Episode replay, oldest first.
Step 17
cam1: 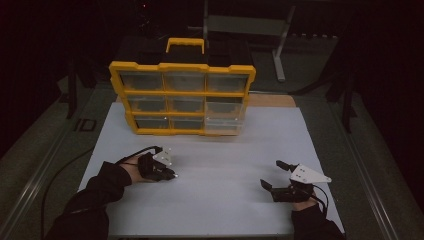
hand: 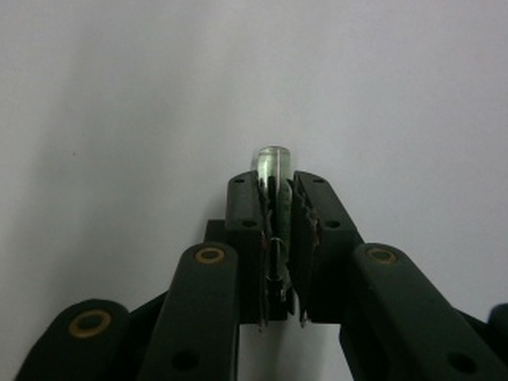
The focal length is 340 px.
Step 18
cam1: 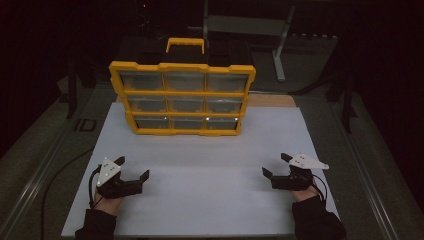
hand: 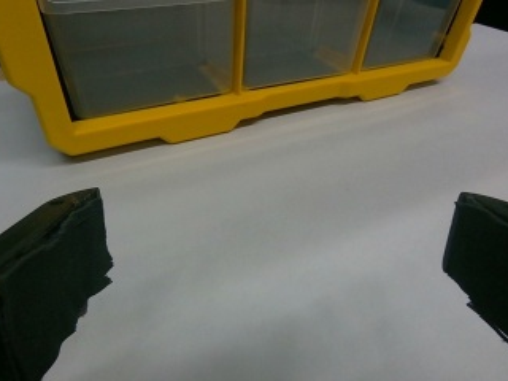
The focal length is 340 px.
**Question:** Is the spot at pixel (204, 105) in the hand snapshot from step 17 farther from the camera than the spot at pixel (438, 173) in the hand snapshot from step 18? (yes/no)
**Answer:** no

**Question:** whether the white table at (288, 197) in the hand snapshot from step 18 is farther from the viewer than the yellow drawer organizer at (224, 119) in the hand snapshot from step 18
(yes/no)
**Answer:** no

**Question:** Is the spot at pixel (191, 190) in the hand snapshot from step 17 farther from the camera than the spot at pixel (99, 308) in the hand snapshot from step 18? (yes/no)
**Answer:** no

